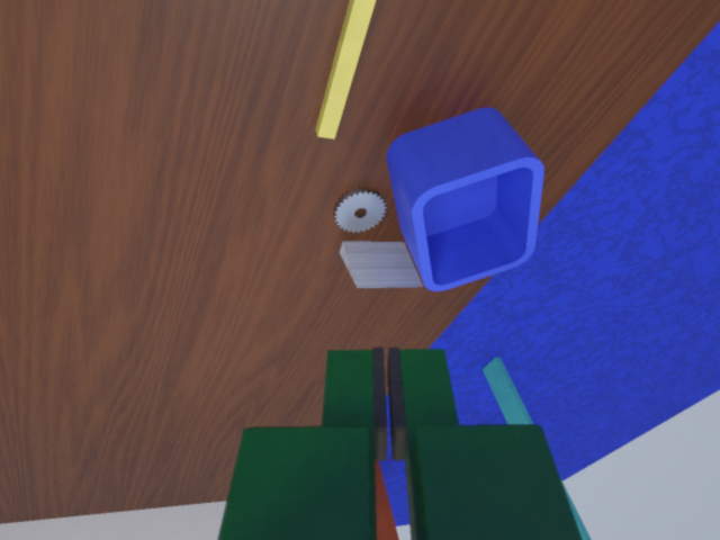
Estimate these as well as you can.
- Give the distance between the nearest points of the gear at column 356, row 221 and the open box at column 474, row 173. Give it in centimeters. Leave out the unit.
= 1.0
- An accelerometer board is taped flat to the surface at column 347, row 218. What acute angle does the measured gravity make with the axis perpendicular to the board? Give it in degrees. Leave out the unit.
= 0
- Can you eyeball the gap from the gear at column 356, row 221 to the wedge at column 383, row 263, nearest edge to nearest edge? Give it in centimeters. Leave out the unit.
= 1.8
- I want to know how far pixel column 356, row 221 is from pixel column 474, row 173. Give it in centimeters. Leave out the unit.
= 12.6
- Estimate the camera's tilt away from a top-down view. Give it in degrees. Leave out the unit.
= 50
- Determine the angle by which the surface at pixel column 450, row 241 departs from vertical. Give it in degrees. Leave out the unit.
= 0
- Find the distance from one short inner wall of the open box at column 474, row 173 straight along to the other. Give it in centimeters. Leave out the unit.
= 10.9
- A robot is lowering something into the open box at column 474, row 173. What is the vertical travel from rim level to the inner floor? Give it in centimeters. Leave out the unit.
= 6.1
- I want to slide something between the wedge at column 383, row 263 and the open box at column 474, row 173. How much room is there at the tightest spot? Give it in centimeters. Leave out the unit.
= 0.7
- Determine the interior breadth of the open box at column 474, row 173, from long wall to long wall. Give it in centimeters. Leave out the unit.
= 8.5
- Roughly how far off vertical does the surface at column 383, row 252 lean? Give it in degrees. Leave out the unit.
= 0
